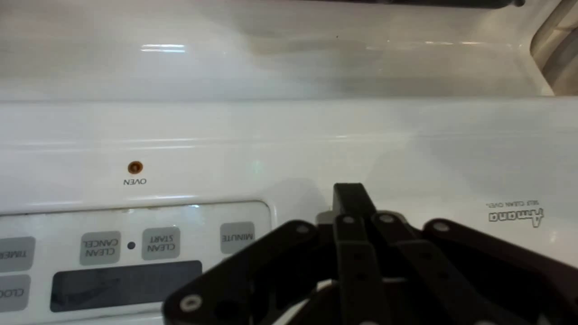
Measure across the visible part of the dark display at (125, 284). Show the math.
Real size ≈ 1.9 cm
Edges: (124, 266), (127, 305)
Apparent size = √((127 − 124)² + (305 − 266)²) = 39 px
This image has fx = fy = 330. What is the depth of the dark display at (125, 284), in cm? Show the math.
Depth = focal length × real size / apparent size = 330 × 1.9 / 39 = 16.1 cm
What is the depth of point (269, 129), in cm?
20.2
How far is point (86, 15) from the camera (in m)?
0.260
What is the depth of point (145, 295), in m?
0.167
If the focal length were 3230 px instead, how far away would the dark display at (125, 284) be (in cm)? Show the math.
Depth = focal length × real size / apparent size = 3230 × 1.9 / 39 = 157.4 cm
